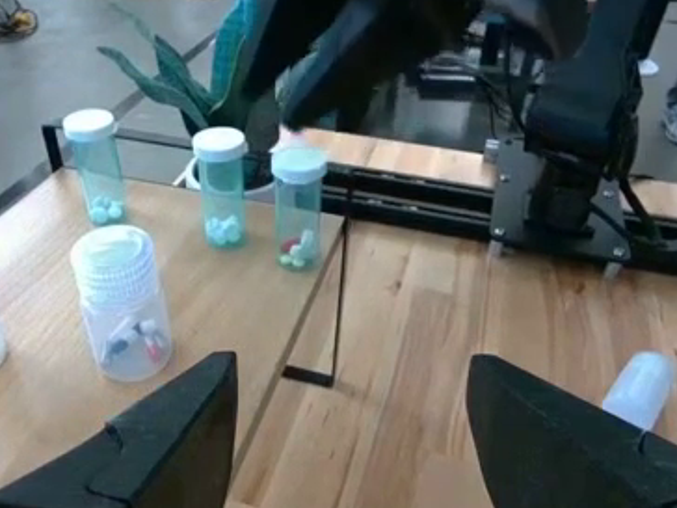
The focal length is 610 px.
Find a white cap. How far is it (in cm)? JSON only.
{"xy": [88, 125], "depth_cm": 32.3}
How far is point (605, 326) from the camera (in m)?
0.505
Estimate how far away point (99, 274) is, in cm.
23.8
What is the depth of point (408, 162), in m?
0.718
